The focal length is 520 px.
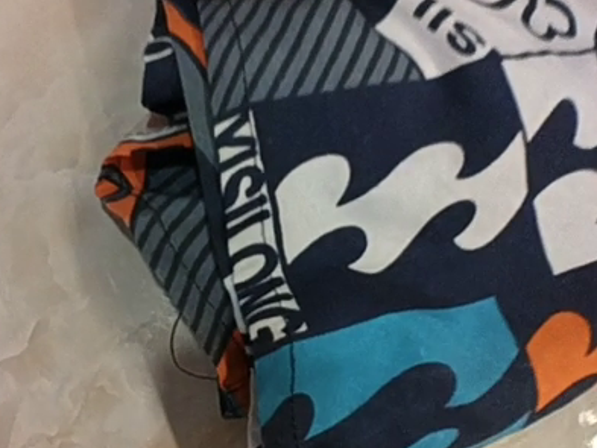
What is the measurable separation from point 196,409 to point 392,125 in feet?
0.333

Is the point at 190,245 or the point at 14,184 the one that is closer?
the point at 190,245

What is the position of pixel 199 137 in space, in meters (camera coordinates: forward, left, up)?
(0.133, 0.026, 0.023)

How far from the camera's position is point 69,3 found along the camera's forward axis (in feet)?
0.532

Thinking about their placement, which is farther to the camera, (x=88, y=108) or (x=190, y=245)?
(x=88, y=108)

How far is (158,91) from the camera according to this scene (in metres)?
0.139

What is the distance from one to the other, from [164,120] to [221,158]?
0.030 meters

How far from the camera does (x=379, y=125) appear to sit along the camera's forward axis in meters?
0.143

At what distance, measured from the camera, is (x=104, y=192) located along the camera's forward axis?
142 mm

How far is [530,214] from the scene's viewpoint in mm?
144

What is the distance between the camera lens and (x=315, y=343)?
0.125 meters

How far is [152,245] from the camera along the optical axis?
0.128 metres

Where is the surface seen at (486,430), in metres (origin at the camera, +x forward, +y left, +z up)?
(0.128, -0.052, -0.056)

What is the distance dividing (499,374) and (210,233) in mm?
86

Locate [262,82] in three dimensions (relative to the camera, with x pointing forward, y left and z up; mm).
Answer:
(138, 10, 39)

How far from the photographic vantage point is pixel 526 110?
5.62 inches

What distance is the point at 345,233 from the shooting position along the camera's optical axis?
0.452ft

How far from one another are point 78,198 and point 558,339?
0.494 ft

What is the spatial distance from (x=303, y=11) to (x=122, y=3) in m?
0.069

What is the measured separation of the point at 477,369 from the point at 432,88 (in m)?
0.080

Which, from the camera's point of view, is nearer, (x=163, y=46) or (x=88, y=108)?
(x=163, y=46)
